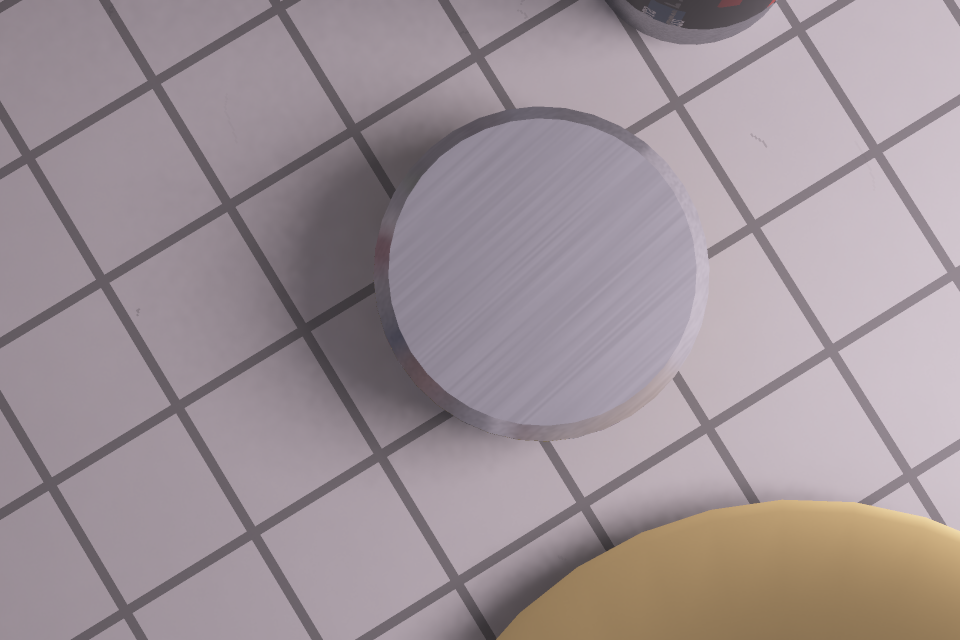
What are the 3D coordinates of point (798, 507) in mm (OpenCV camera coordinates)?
(84, 49, 322)

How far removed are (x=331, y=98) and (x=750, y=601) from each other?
0.179 m

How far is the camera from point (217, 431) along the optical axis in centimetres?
33.7

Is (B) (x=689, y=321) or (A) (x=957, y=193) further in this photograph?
(A) (x=957, y=193)

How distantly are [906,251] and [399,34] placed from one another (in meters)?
0.154

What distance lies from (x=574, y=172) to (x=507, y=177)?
0.055 ft

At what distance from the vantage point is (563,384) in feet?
0.994

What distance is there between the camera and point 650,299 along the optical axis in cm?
30.4

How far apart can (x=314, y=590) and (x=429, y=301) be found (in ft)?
0.297

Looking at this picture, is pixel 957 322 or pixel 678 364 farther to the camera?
pixel 957 322

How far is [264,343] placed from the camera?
0.338m

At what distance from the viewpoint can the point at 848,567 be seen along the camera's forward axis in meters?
0.324

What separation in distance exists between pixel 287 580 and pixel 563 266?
116 mm

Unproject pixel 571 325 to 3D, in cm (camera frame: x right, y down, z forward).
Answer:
(2.3, 0.1, 30.4)

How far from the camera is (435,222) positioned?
0.305 meters

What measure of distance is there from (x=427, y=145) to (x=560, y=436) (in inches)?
3.65

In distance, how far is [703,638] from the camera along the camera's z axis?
32.5cm

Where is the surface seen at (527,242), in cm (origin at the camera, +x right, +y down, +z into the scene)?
(1.2, -1.9, 30.5)

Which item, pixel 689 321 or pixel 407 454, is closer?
pixel 689 321

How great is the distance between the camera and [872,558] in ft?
1.060

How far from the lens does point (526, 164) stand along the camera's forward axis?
0.306m
